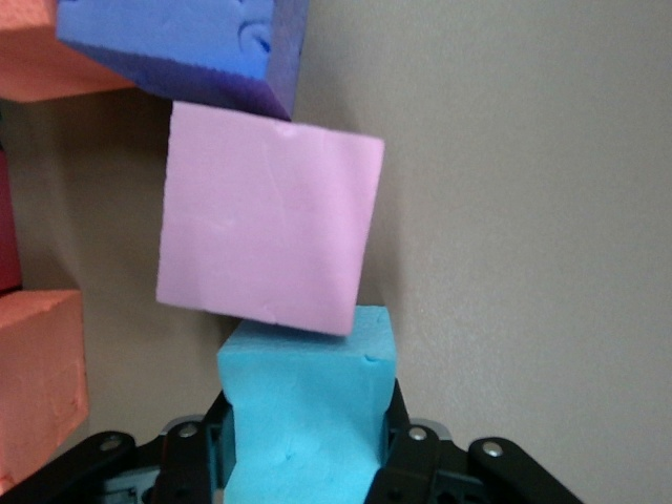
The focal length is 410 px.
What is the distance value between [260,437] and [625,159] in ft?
0.587

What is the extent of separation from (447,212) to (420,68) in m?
0.060

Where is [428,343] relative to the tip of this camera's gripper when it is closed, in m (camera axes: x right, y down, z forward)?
(0.050, -0.023, 0.018)

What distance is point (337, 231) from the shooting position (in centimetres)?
11.7

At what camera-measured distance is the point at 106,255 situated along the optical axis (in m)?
0.179

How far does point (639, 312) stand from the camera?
0.582 feet

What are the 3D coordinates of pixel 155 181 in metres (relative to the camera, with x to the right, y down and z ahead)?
(-0.079, -0.032, 0.174)

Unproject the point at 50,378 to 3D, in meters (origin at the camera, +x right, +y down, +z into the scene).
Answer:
(-0.116, 0.049, 0.162)

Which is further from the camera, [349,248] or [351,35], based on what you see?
[351,35]

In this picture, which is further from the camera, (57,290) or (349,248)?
(57,290)

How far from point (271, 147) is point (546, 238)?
12.6cm

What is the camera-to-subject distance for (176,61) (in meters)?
0.107

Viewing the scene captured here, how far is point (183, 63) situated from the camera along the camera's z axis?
107mm

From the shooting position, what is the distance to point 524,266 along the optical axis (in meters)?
0.176

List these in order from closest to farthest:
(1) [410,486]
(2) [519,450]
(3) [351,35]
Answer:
(1) [410,486]
(2) [519,450]
(3) [351,35]

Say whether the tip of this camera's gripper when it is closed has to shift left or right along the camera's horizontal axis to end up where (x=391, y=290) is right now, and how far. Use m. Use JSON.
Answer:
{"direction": "right", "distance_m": 0.033}

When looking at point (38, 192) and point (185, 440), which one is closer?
point (185, 440)

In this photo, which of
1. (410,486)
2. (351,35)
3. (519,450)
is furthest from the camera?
(351,35)

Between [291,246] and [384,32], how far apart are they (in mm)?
104

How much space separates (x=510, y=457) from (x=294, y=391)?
0.206 feet

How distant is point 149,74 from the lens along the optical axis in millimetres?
123

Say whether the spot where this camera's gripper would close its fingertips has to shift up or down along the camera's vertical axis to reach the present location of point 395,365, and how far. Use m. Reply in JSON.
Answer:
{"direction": "up", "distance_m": 0.029}

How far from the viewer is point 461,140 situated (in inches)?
6.65

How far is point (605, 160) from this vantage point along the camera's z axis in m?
0.168

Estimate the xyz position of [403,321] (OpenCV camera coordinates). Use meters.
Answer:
(0.029, 0.029, 0.181)

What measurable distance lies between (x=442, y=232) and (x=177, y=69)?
11.6cm

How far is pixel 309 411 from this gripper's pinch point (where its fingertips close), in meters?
0.040
